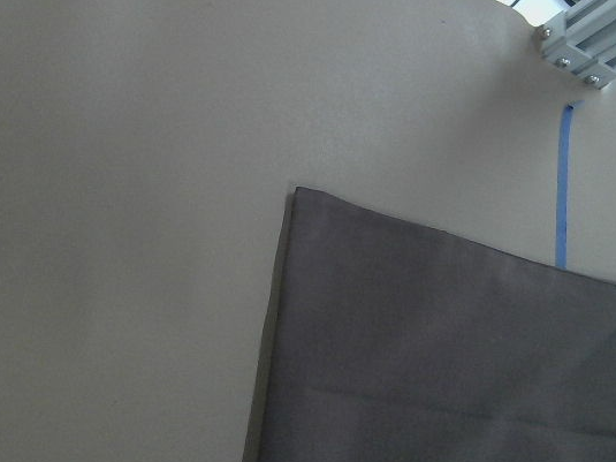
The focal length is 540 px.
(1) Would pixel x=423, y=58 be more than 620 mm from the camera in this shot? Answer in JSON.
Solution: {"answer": false}
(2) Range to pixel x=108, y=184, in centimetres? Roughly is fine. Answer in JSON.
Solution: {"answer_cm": 26}
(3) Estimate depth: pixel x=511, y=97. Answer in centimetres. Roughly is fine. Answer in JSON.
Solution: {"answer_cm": 40}
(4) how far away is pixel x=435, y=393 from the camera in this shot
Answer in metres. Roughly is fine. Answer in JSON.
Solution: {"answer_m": 0.30}
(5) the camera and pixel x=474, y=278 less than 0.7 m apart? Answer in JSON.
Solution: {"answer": true}
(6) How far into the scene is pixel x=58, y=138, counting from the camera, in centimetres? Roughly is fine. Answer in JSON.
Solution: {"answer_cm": 26}
